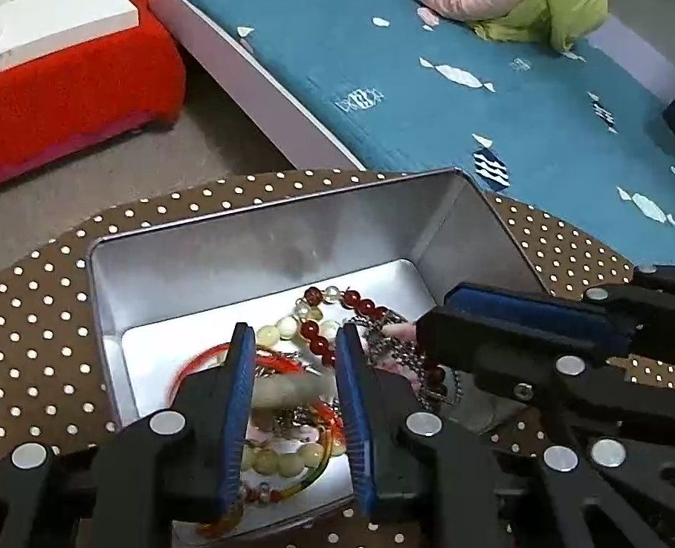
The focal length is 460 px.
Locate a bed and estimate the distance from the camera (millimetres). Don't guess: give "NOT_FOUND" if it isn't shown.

<442, 93>, 829 millimetres

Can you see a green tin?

No.

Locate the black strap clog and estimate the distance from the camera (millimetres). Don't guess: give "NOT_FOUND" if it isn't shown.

NOT_FOUND

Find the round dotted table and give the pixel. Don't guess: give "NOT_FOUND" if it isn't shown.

<12, 338>

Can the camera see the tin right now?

Yes.

